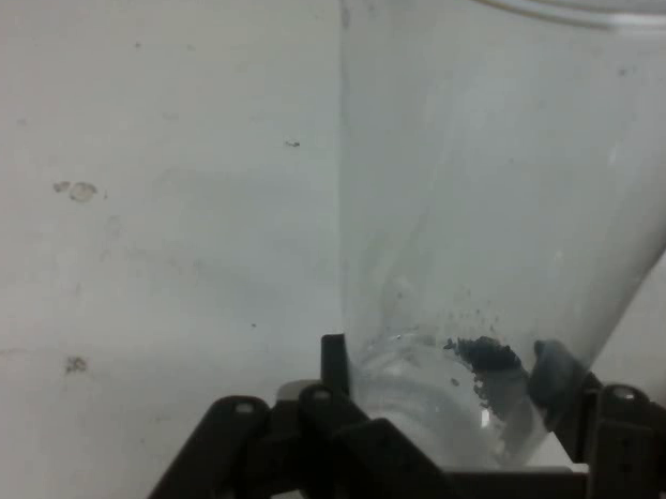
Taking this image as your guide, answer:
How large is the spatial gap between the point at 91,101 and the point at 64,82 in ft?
0.077

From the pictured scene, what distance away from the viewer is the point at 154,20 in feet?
1.324

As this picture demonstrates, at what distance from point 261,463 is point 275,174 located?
20.4 cm

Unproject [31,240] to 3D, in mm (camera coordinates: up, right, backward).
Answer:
(4, -128, -277)

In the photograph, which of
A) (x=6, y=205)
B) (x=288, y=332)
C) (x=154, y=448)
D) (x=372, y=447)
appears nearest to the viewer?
(x=372, y=447)

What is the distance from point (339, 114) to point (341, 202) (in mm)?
69

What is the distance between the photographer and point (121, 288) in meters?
0.262

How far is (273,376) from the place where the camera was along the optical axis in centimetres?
23.7

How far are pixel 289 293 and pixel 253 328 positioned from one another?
22 mm

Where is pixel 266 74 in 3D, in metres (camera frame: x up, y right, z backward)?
(0.100, -0.038, -0.370)

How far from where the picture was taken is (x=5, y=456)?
0.700 ft

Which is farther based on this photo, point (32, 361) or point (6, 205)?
point (6, 205)

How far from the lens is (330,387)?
137mm

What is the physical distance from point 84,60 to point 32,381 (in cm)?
21.1

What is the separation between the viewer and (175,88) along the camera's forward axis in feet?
1.169

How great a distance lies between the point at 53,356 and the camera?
0.787 feet

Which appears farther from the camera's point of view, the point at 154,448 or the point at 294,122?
the point at 294,122

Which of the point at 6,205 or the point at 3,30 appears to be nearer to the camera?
the point at 6,205

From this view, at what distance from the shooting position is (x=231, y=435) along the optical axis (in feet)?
0.379

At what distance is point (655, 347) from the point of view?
0.253 metres

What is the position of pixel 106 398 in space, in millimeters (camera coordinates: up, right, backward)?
(-52, -79, -229)

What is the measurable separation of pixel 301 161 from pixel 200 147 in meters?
0.051

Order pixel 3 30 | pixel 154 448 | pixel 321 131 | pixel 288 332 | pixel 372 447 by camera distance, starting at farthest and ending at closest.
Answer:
pixel 3 30, pixel 321 131, pixel 288 332, pixel 154 448, pixel 372 447
